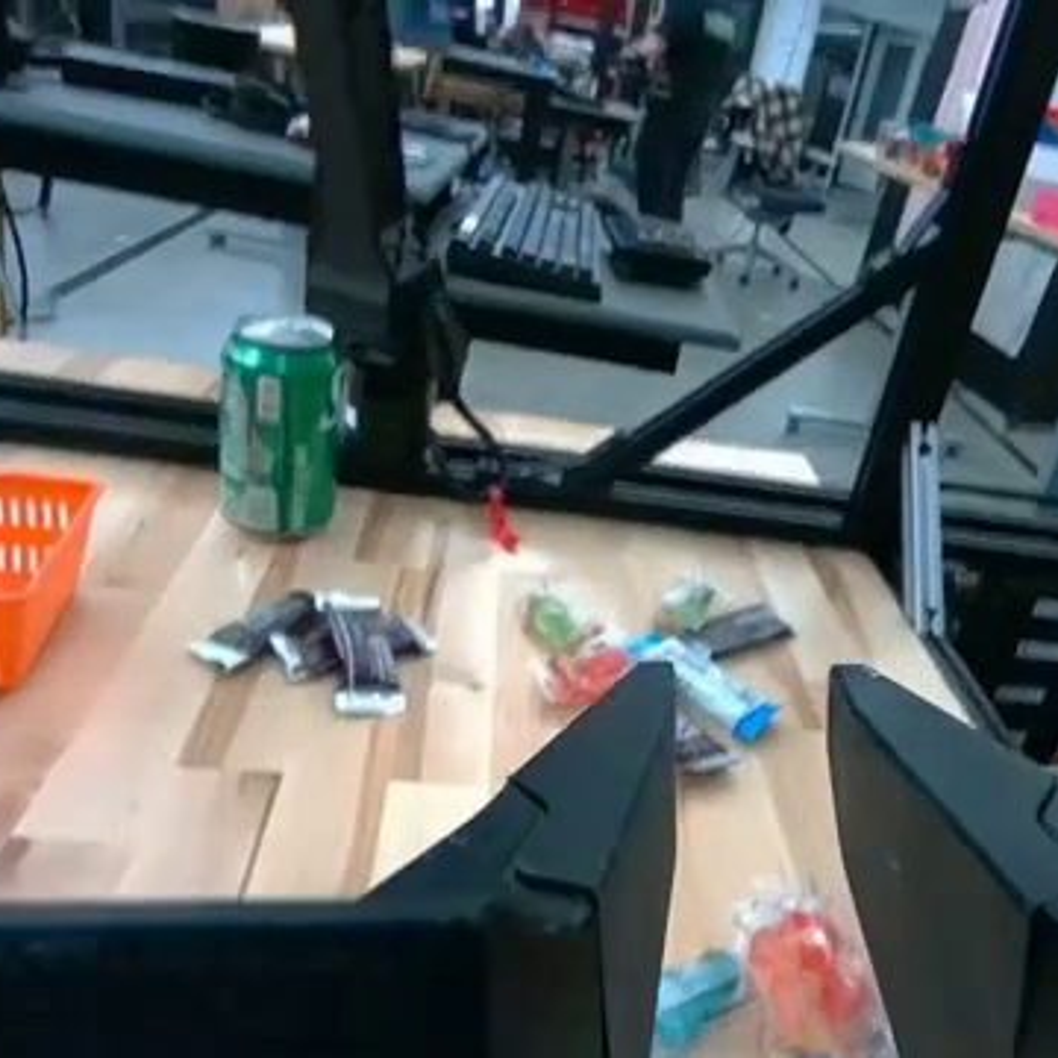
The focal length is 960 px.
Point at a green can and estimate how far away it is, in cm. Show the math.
Location: (280, 351)
Edge pixels: (279, 318), (279, 536)
Span in pixels = 536 - 318 = 218 px
Actual span ≈ 12.5 cm
Distance from the camera = focal length * actual span / span in pixels = 960 * 12.5 / 218 = 55.0 cm
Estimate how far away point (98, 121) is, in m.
0.86
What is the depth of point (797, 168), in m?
4.28
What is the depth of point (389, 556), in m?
0.58
